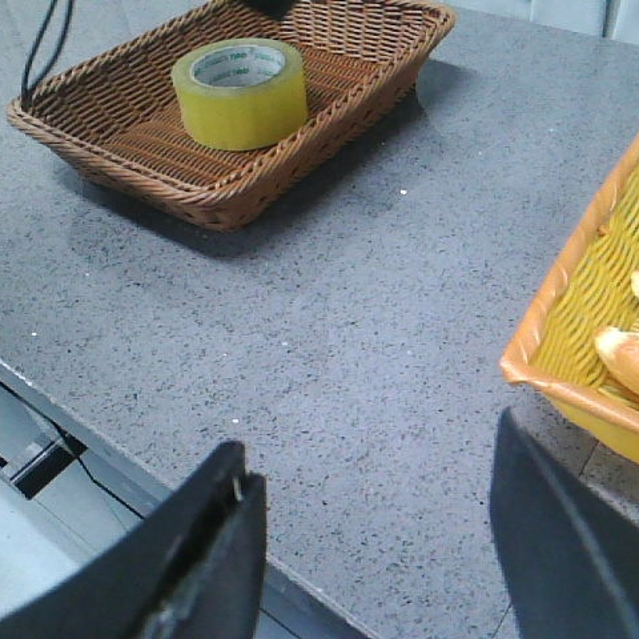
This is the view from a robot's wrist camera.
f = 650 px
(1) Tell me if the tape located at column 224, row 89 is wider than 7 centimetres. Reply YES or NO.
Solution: YES.
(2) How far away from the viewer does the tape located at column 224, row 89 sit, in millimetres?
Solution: 528 millimetres.
